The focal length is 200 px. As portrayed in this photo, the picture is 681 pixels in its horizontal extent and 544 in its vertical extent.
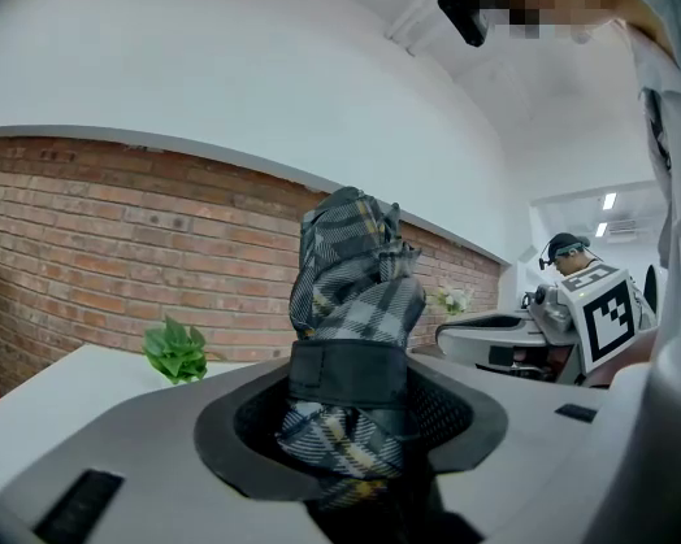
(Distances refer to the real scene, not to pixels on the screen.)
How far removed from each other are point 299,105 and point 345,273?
797 mm

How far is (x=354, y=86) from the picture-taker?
689mm

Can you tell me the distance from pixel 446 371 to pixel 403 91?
1363mm

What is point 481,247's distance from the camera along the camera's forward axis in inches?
47.46

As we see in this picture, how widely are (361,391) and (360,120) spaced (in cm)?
94.9

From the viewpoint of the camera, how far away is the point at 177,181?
542 millimetres

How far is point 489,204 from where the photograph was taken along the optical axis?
1284mm

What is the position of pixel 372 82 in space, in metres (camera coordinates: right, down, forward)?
(0.150, -0.956, 0.737)

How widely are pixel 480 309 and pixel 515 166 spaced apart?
5.676 ft

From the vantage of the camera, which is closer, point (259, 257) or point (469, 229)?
point (259, 257)

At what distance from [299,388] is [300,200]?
76.9 cm

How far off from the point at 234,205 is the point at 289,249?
25.9cm

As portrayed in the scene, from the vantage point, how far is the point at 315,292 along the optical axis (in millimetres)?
104

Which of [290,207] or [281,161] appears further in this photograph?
[290,207]

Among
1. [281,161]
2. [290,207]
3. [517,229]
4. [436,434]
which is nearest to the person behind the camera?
[436,434]

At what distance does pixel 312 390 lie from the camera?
0.264 ft

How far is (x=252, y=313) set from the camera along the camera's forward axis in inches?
26.77

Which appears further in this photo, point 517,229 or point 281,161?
point 517,229

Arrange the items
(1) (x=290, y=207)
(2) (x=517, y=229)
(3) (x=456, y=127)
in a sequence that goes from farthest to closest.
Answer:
1. (2) (x=517, y=229)
2. (3) (x=456, y=127)
3. (1) (x=290, y=207)

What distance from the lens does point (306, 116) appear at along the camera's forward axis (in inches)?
23.58

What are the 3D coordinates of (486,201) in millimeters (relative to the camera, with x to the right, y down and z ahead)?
(1142, -544, 1255)

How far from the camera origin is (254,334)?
68.2 cm

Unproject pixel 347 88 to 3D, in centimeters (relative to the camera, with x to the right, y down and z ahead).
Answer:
(2.2, -81.6, 67.3)
